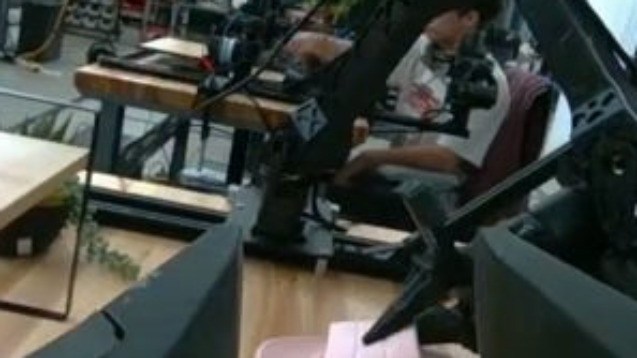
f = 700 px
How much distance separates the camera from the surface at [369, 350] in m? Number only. 0.52
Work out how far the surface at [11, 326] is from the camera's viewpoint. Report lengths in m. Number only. 0.55
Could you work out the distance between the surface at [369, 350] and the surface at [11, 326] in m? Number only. 0.28
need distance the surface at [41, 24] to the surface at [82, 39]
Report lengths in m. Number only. 0.29
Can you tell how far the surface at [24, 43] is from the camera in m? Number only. 4.73
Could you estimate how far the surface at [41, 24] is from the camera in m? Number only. 4.72
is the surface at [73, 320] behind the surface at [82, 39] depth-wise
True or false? False.
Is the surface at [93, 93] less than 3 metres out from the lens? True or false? True.
